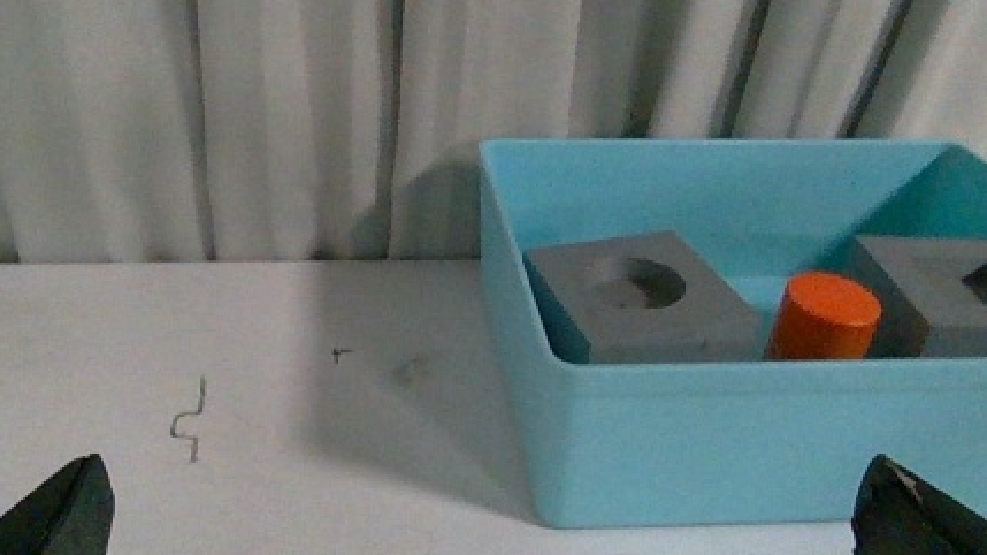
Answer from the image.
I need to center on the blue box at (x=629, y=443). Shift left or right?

Right

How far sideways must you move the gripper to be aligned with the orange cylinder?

0.202 m to the right

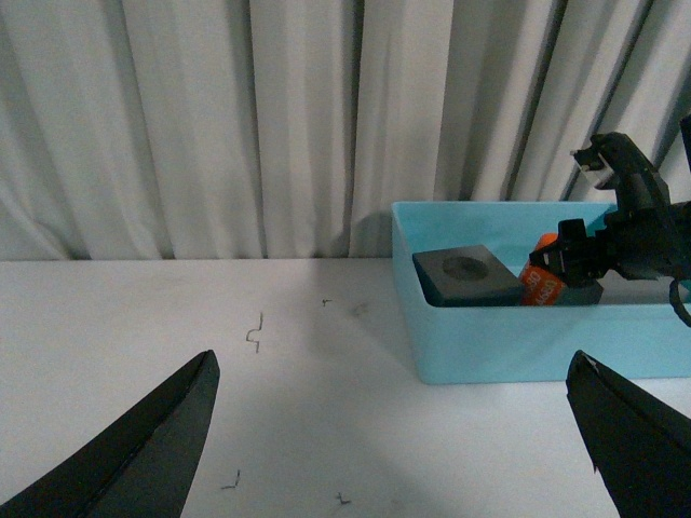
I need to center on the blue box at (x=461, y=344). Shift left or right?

Right

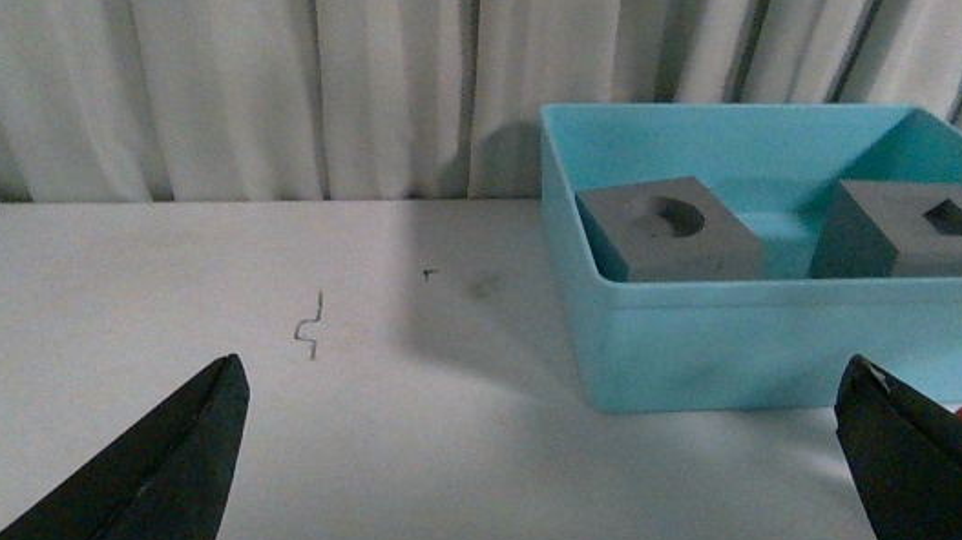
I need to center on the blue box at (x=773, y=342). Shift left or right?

Right

